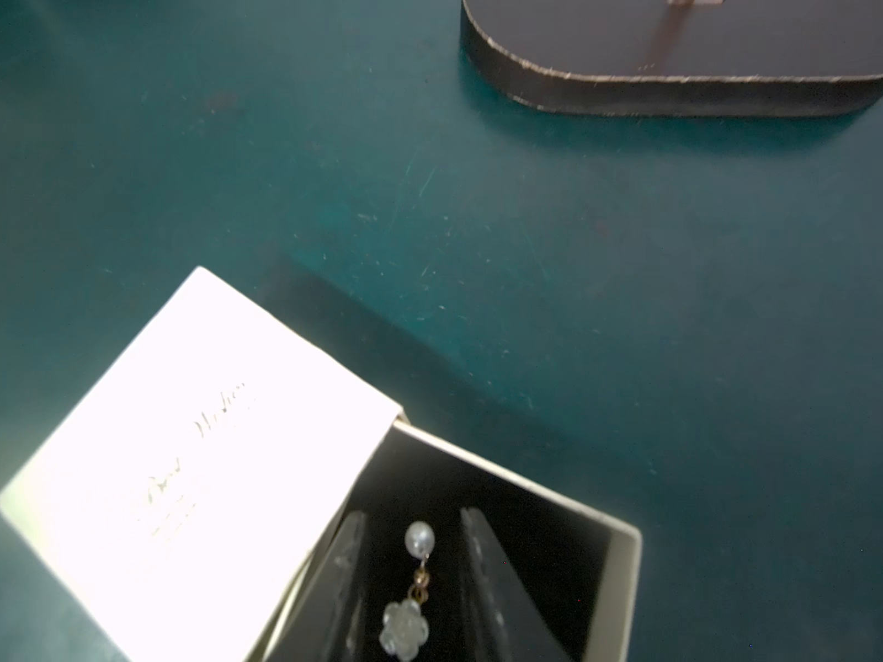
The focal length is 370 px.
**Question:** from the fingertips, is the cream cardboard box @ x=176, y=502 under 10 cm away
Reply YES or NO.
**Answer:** YES

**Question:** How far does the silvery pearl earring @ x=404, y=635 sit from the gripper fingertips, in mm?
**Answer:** 24 mm

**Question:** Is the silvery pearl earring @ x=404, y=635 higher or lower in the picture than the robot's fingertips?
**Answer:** lower

